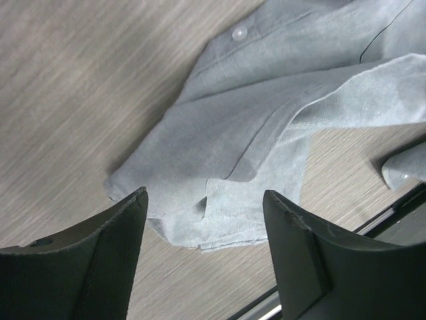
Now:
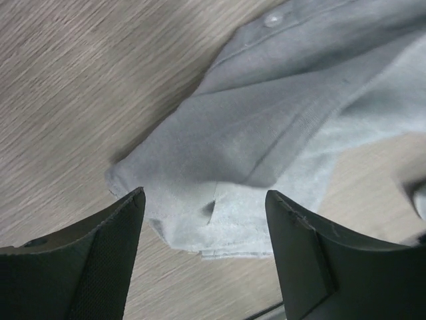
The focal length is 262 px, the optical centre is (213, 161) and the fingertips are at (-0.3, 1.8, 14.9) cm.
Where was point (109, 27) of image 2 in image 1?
[94, 52]
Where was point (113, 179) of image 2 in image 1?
[112, 187]
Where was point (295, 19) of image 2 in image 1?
[257, 33]
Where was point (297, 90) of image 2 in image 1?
[266, 95]
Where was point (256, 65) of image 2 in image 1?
[229, 74]
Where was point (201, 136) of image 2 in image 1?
[188, 139]
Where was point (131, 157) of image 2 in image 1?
[126, 165]
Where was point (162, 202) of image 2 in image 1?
[159, 201]
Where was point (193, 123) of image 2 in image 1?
[180, 129]
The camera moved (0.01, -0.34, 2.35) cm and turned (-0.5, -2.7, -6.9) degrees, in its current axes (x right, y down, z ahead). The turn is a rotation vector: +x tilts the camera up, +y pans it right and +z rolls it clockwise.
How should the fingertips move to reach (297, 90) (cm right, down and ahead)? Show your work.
Match in image 1: (266, 95)
Lens distortion: small
With the camera's turn undone = (266, 95) rotated by (0.5, 2.7, 6.9) degrees = (287, 99)
Parallax in x = 287 − 297 = -10 px
Pixels from centre = 287 − 213 = 74 px
Depth = (focal length × move right − pixels from centre × move ahead) ÷ parallax = (262 × 0.01 − 74 × 2.35) ÷ (-10) = (2.62 − 173.9) ÷ (-10) = -171.28 ÷ (-10) = 17.1 cm
Right of the camera = (x − centre x) × depth ÷ focal length = (297 − 213) × 17.1 ÷ 262 = 5.5 cm
Down from the camera = (y − centre y) × depth ÷ focal length = (90 − 161) × 17.1 ÷ 262 = -4.6 cm
From the fingertips = (right, down, depth) − fingertips = (5.5, -4.6, 17.1) − (-0.3, 1.8, 14.9) = (5.8, -6.4, 2.2) cm
Between the fingers? no
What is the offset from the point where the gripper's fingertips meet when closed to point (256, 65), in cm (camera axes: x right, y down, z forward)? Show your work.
Match in image 1: (229, 74)
Lens distortion: small
With the camera's turn undone = (229, 74) rotated by (0.5, 2.7, 6.9) degrees = (252, 74)
Parallax in y = 74 − 65 = 9 px, too small to triangulate
Depth ≈ 18.2 cm
Right of the camera = (x − centre x) × depth ÷ focal length = (256 − 213) × 18.2 ÷ 262 = 3.0 cm
Down from the camera = (y − centre y) × depth ÷ focal length = (65 − 161) × 18.2 ÷ 262 = -6.7 cm
From the fingertips = (right, down, depth) − fingertips = (3.0, -6.7, 18.2) − (-0.3, 1.8, 14.9) = (3.3, -8.5, 3.3) cm
Between the fingers? no
